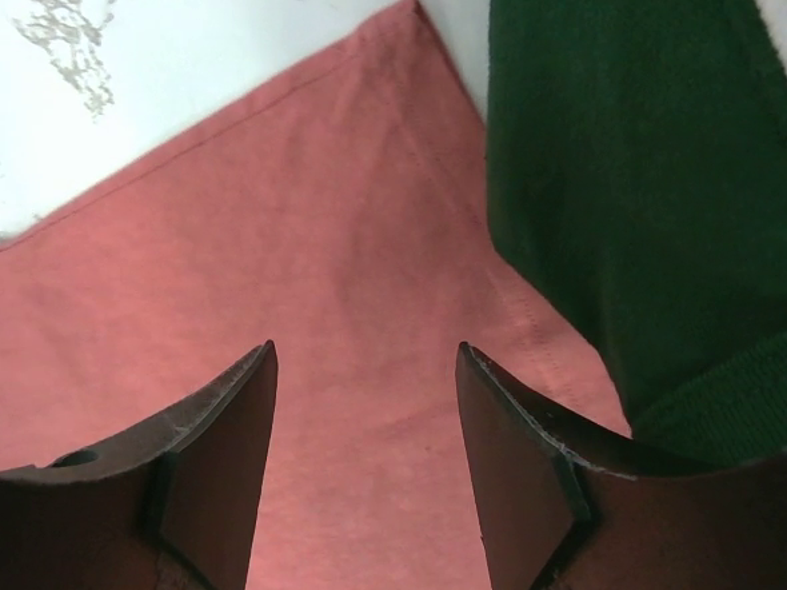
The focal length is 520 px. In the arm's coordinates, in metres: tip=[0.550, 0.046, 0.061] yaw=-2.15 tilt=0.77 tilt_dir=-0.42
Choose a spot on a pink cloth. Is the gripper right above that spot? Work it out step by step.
Pink cloth: pixel (310, 219)
Going straight down, the gripper lands at: (382, 332)
Error right in the image ≈ -0.025 m
Error up in the image ≈ 0.041 m
Image right, in the arm's axes = (cos(yaw), sin(yaw)) = (cos(-2.15), sin(-2.15)) = (-0.547, -0.837)
Image up, in the arm's axes = (-sin(yaw), cos(yaw)) = (0.837, -0.547)
Move = error right × image right + error up × image up = -0.025 × (-0.547, -0.837) + 0.041 × (0.837, -0.547) = (0.048, -0.002) m
Target = tip + move = (0.550, 0.046) + (0.048, -0.002) = (0.598, 0.044) m
Distance to move = √(0.048² + (-0.002)²) = 0.048 m
Lined up (within 0.02 m)? 0.048 ≥ 0.02, so no
